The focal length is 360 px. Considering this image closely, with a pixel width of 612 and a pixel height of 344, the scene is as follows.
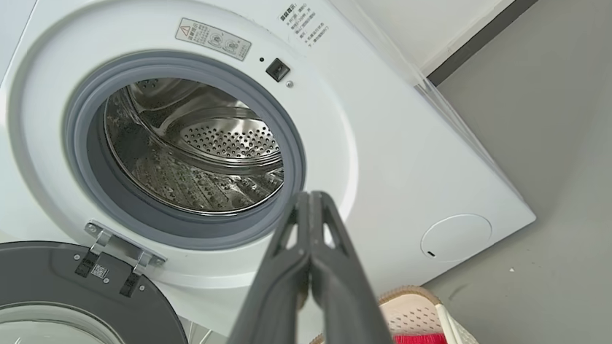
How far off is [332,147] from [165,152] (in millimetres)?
551

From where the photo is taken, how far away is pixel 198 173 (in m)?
0.921

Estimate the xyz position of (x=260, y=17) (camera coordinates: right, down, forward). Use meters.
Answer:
(-0.050, -0.163, 0.388)

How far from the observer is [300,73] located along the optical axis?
0.442m

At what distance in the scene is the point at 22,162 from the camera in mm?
513

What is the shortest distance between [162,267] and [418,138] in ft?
1.618

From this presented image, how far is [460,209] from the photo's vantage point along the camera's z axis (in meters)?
0.551

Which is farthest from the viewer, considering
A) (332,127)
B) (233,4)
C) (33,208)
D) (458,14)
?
(458,14)

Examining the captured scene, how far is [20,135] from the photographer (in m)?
0.495

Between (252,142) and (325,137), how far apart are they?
459 mm

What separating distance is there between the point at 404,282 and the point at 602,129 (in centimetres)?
42.2

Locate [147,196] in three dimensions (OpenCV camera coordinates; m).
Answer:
(-0.278, 0.043, 0.631)

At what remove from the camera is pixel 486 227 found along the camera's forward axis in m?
0.576

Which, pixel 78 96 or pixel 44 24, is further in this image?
pixel 78 96

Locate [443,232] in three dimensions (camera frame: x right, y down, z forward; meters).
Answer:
(0.219, 0.096, 0.579)

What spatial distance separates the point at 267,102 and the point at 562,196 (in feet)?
1.652

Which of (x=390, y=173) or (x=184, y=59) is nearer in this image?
(x=184, y=59)

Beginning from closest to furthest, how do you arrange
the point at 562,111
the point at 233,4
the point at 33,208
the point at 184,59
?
the point at 233,4 < the point at 184,59 < the point at 33,208 < the point at 562,111

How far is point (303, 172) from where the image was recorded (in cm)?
53.3

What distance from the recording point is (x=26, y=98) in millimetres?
461

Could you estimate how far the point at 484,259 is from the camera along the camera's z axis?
63.2 centimetres

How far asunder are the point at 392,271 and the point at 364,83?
1.165 feet

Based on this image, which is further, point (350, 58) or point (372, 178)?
point (372, 178)
